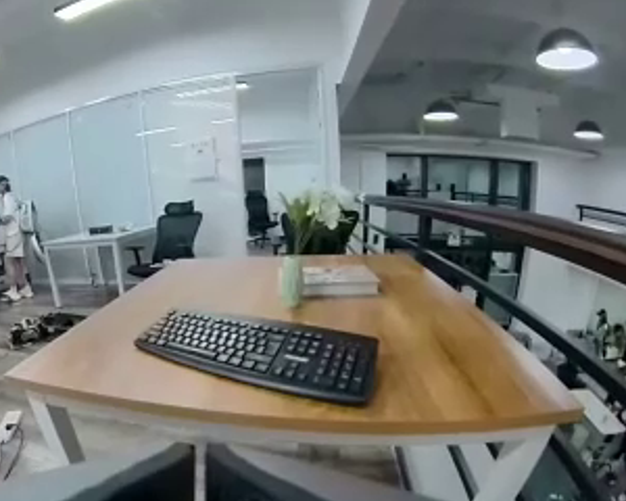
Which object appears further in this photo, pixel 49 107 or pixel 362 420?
pixel 49 107

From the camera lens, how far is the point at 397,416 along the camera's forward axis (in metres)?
0.42

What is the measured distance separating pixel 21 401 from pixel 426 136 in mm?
6466

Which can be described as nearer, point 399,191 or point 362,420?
point 362,420

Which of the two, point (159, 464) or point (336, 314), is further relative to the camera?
point (336, 314)

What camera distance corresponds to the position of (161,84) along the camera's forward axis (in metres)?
3.17

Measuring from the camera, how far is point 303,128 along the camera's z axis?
3701mm

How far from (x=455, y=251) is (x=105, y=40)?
602.9 cm

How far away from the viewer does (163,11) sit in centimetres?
286.7

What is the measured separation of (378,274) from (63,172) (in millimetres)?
4190

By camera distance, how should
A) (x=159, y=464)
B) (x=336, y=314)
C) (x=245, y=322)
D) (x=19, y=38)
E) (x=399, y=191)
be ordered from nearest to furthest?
(x=159, y=464)
(x=245, y=322)
(x=336, y=314)
(x=19, y=38)
(x=399, y=191)

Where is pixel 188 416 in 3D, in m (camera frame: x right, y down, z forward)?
(-0.167, 0.242, 0.391)

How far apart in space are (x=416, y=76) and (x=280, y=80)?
2.94 meters

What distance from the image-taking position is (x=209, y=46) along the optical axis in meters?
3.12

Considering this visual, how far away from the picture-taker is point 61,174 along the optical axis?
3.24 m

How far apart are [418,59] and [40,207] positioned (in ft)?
19.90

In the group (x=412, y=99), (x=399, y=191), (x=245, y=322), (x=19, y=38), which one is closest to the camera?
(x=245, y=322)

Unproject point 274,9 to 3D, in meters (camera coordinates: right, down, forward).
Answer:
(-0.235, -2.589, 3.043)

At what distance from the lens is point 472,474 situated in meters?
0.87

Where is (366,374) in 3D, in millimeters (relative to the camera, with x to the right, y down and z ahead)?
(86, 181, 466)

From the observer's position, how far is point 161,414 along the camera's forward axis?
38.9cm

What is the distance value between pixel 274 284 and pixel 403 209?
1036mm

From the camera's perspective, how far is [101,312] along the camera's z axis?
0.71 m
